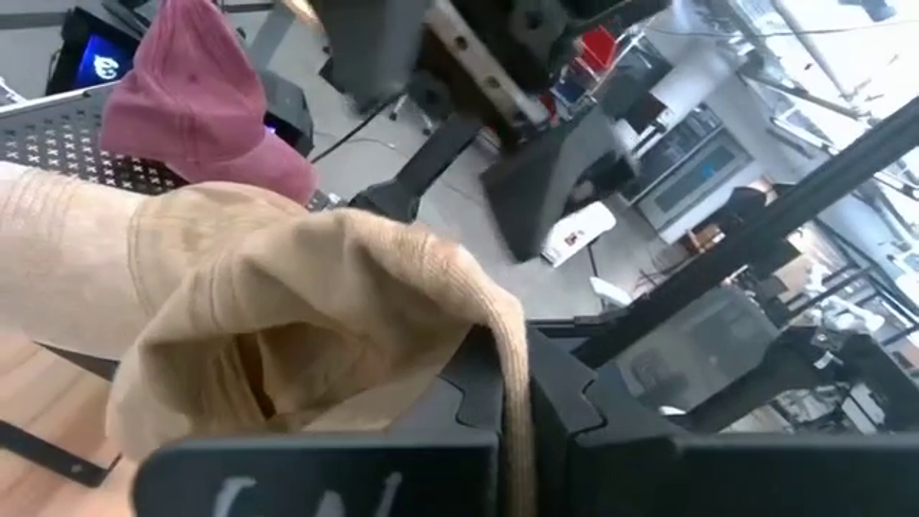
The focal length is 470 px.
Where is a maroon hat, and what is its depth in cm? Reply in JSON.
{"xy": [183, 117], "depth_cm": 38.3}
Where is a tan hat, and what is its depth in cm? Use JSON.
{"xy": [305, 310], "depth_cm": 12.4}
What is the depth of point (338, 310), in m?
0.115
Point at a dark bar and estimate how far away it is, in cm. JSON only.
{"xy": [888, 141], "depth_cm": 49.5}
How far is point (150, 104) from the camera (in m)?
0.367
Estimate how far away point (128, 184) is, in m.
0.381
